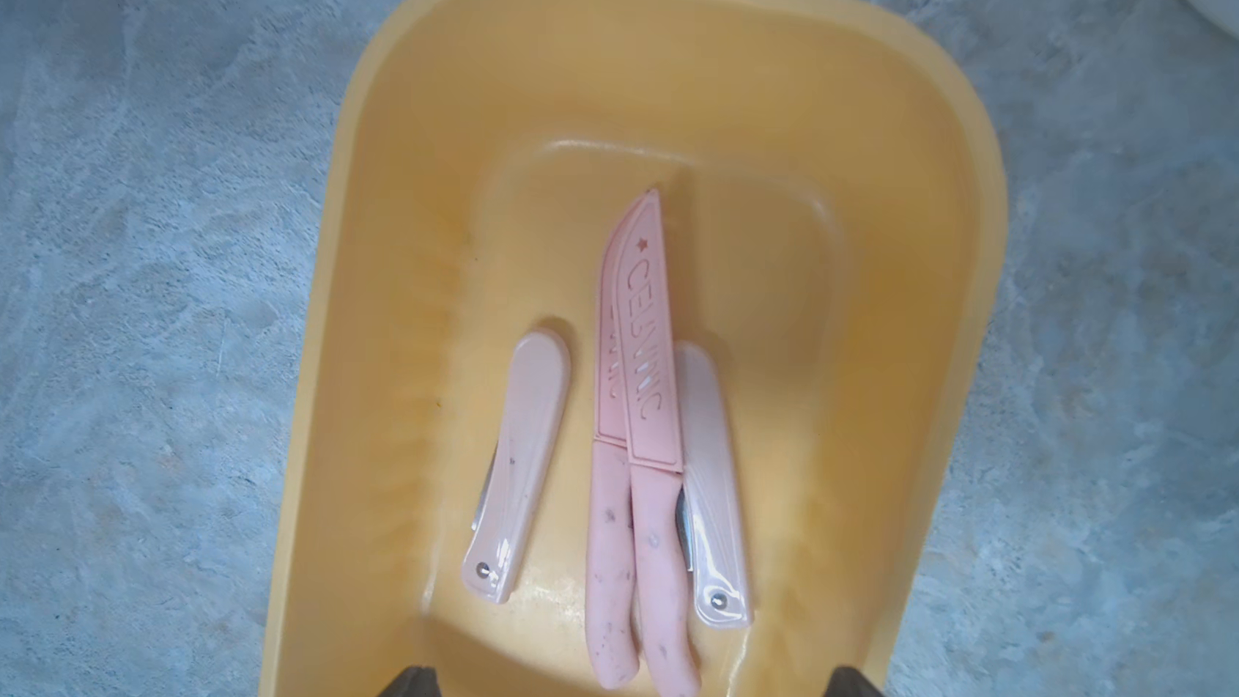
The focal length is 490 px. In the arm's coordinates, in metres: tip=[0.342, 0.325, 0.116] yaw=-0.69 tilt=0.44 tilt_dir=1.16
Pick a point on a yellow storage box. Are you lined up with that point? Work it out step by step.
Yellow storage box: at (324, 366)
Going straight down, the gripper lands at: (664, 537)
Offset right in the image: about -0.093 m
Offset up in the image: about 0.057 m
Image right, in the arm's axes = (cos(yaw), sin(yaw)) = (cos(-0.69), sin(-0.69)) = (0.771, -0.637)
Image up, in the arm's axes = (-sin(yaw), cos(yaw)) = (0.637, 0.771)
Move = offset right * image right + offset up * image up = -0.093 * (0.771, -0.637) + 0.057 * (0.637, 0.771) = (-0.035, 0.103) m
Goal = tip + move = (0.342, 0.325) + (-0.035, 0.103) = (0.307, 0.428) m
Length of the move = sqrt((-0.035)^2 + 0.103^2) = 0.109 m
Lined up (within 0.02 m)? 0.109 >= 0.02, so no
